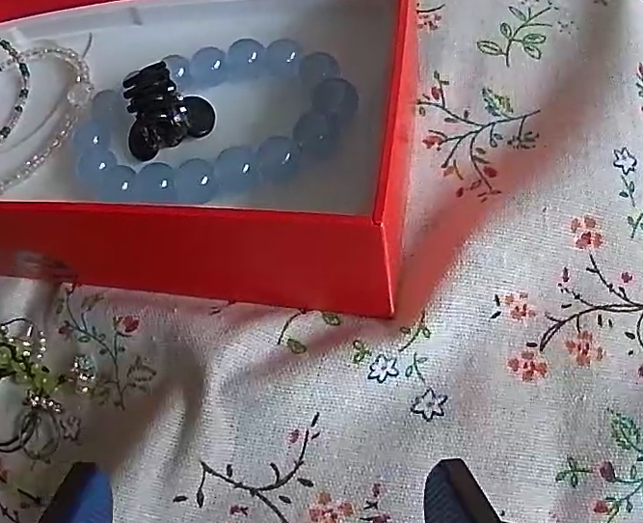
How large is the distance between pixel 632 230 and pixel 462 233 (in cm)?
5.7

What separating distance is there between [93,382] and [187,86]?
95mm

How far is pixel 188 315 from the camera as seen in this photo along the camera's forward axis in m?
0.166

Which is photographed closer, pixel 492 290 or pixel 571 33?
pixel 492 290

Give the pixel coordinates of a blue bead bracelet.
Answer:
(209, 177)

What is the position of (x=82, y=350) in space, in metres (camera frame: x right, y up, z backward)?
(-0.076, -0.028, -0.178)

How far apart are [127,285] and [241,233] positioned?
0.211 ft

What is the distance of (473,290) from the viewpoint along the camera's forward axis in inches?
6.42

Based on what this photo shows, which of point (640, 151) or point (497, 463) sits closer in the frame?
point (497, 463)

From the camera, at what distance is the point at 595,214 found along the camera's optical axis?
169mm

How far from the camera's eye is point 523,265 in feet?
0.551

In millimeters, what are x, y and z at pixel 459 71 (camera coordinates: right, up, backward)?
(50, 68, -203)

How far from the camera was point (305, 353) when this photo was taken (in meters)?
0.159

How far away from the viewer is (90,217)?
0.432ft

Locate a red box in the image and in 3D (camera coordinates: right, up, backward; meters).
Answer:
(170,242), at (-0.036, 0.005, -0.139)

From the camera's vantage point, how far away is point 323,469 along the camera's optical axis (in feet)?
0.502

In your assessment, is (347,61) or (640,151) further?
(640,151)

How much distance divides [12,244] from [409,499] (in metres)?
0.134

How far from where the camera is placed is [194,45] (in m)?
0.173
